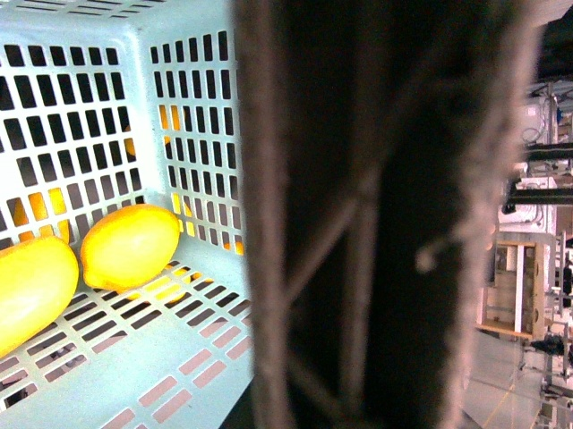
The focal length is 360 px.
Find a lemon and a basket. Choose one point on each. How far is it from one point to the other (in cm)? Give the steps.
Lemon: pixel (128, 248), depth ≈ 28.3 cm
Basket: pixel (102, 76), depth ≈ 28.3 cm
Gap across the image ≈ 13.9 cm
Depth gap = 28.3 - 28.3 = 0.0 cm
Straight-line distance = √(gap across the image² + depth gap²) = √(13.9² + 0.0²) = 13.9 cm
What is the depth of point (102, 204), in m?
0.305
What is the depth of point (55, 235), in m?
0.278
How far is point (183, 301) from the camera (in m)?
0.303
